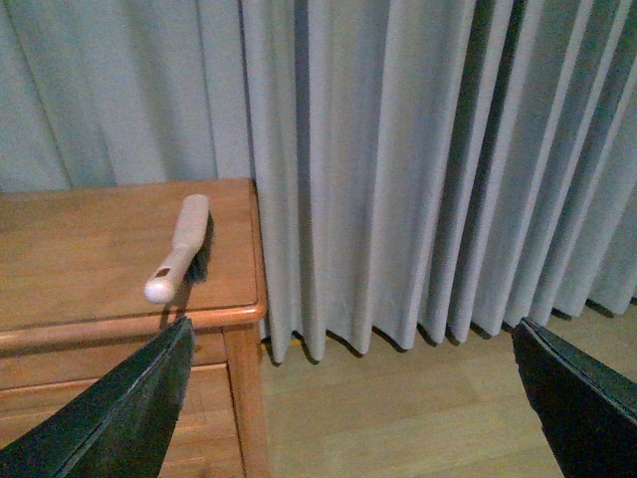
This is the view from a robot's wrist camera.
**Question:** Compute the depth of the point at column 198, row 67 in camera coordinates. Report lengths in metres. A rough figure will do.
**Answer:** The depth is 0.73 m.

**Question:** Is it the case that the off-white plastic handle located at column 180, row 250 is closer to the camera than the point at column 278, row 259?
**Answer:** yes

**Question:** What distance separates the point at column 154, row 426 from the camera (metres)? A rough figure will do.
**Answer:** 0.08 m or so.

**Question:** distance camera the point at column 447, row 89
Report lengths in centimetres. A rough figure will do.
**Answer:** Somewhere near 77 cm.

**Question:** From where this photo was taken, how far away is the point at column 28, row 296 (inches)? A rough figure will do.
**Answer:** Estimated at 19 in.

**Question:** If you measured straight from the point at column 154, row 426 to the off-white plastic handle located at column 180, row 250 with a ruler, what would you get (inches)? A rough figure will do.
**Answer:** About 15 in, straight-line.

